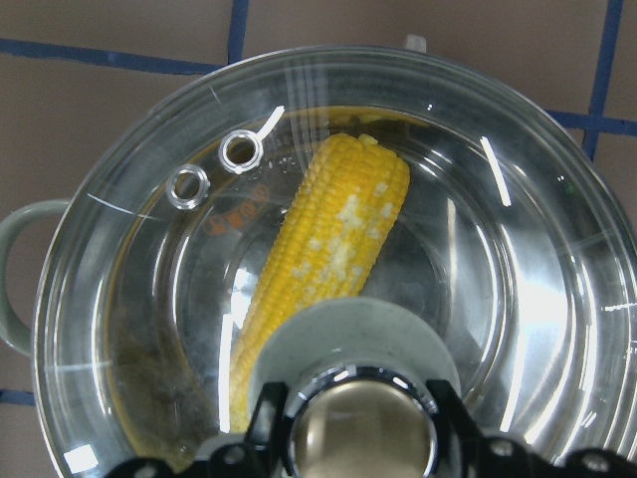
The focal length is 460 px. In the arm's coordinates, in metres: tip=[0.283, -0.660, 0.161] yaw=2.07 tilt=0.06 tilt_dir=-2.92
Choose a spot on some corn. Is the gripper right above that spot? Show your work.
Corn: at (341, 216)
Going straight down, the gripper lands at: (355, 407)
Offset right in the picture ≈ 0.000 m
Offset up in the picture ≈ 0.066 m
Picture right, in the arm's axes = (cos(yaw), sin(yaw)) = (cos(2.07), sin(2.07)) = (-0.479, 0.878)
Picture up, in the arm's axes = (-sin(yaw), cos(yaw)) = (-0.878, -0.479)
Move = offset right × picture right + offset up × picture up = 0.000 × (-0.479, 0.878) + 0.066 × (-0.878, -0.479) = (-0.058, -0.032) m
Goal = tip + move = (0.283, -0.660) + (-0.058, -0.032) = (0.225, -0.692) m
Distance to move = √((-0.058)² + (-0.032)²) = 0.066 m
Lined up (within 0.02 m)? 0.066 ≥ 0.02, so no
